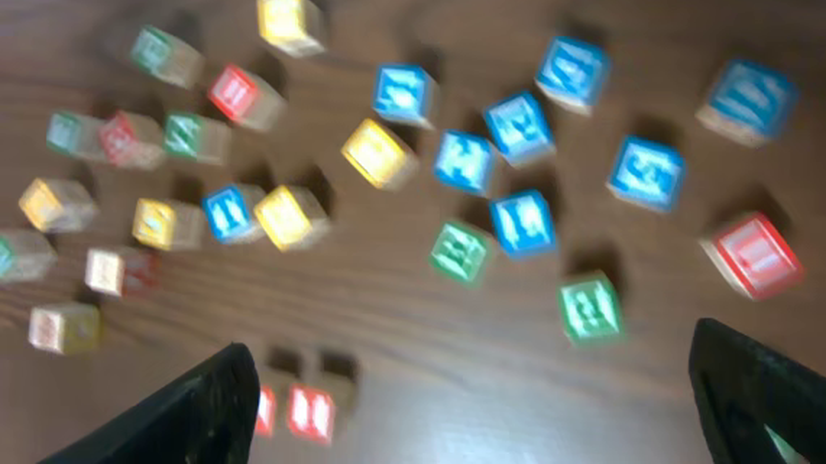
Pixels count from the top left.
In this image, is the wooden block seen at 55,203 less than 0.8 meters from the tips of the fingers? -> Yes
How far are the pincers' tips from the yellow-topped cube seen at 373,151? -> Around 0.222 meters, I'd say.
